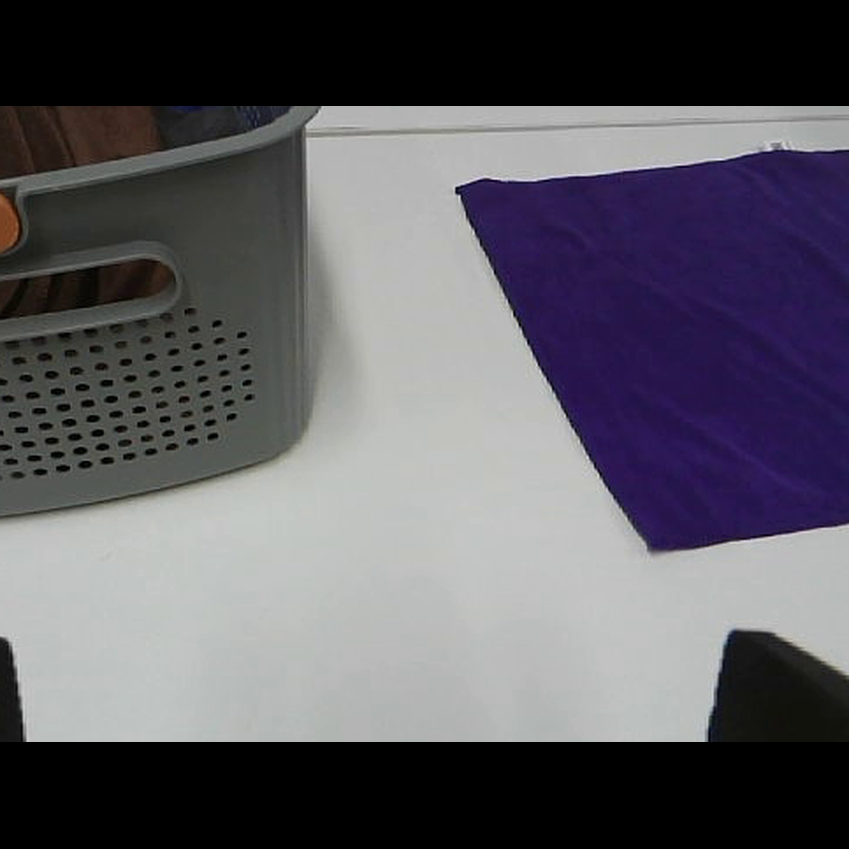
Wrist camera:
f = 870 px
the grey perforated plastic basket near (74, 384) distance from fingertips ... 29 cm
